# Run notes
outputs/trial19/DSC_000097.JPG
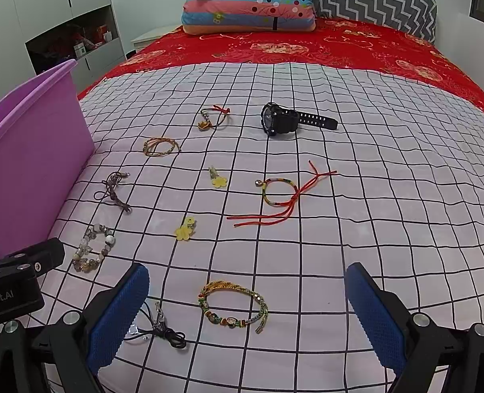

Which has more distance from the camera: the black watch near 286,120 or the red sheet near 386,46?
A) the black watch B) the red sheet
B
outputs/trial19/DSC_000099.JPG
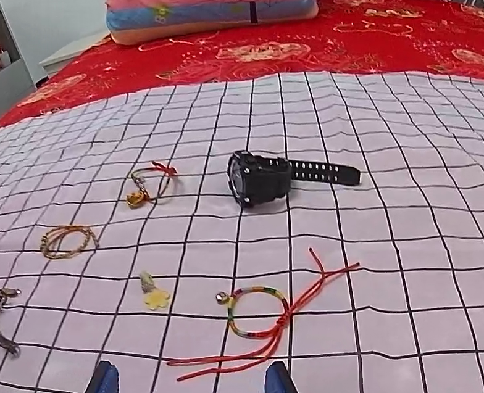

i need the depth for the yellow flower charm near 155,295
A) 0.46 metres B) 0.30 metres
B
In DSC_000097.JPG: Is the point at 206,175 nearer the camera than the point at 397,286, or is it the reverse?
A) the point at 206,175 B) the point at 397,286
B
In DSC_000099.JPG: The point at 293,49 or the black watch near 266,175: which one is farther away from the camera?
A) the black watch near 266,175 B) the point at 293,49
B
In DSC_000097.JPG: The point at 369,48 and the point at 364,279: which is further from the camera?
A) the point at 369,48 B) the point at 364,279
A
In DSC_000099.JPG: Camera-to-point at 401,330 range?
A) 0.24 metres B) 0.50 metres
A
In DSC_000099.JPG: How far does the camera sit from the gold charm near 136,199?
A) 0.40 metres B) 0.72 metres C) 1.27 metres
A
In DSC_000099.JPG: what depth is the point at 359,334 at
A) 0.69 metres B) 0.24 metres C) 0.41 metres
B
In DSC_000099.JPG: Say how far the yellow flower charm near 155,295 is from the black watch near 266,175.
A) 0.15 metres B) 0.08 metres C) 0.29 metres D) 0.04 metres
A
